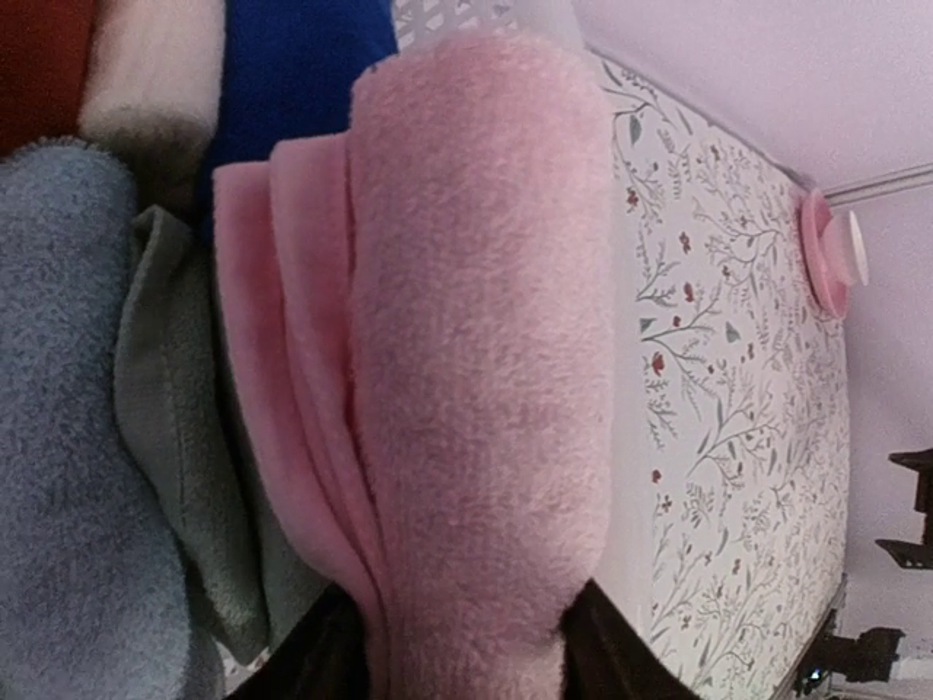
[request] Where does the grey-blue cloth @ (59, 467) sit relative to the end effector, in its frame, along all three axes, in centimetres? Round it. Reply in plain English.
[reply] In gripper coordinates, the offset from the fingertips to the grey-blue cloth @ (59, 467) is 8cm to the left, 3cm up and 0cm back.
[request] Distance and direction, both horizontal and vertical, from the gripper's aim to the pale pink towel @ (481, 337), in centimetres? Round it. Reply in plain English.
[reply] To line the gripper up with the pale pink towel @ (481, 337), it should move 0cm to the right and 6cm up.
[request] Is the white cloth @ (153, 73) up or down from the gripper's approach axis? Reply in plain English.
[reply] In the tool frame, the vertical direction toward the white cloth @ (153, 73) is up.
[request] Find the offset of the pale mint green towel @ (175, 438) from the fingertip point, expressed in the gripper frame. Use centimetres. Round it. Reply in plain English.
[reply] Your fingertips get to the pale mint green towel @ (175, 438) if you move the hand 6cm to the left, 3cm up and 2cm forward.
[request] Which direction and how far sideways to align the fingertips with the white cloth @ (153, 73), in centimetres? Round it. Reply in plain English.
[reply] To be in line with the white cloth @ (153, 73), the fingertips should slide 8cm to the left.
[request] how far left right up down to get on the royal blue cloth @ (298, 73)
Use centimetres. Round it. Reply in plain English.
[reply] Getting the TCP in line with the royal blue cloth @ (298, 73) takes 4cm to the left and 10cm up.
